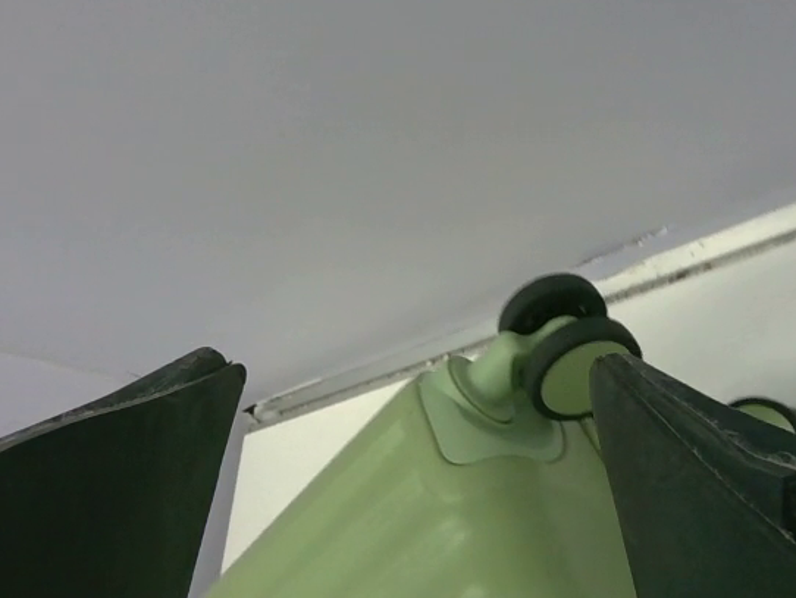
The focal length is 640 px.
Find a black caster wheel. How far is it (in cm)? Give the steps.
Pixel: (555, 296)
Edge pixels: (500, 314), (596, 291)
Span in pixels = √((596 − 500)² + (314 − 291)²) = 99 px
True span ≈ 4.5 cm
Distance = focal length × true span / span in pixels = 640 × 4.5 / 99 = 29.1 cm
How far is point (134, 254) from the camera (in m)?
0.589
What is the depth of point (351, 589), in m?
0.279
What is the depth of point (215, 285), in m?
0.632
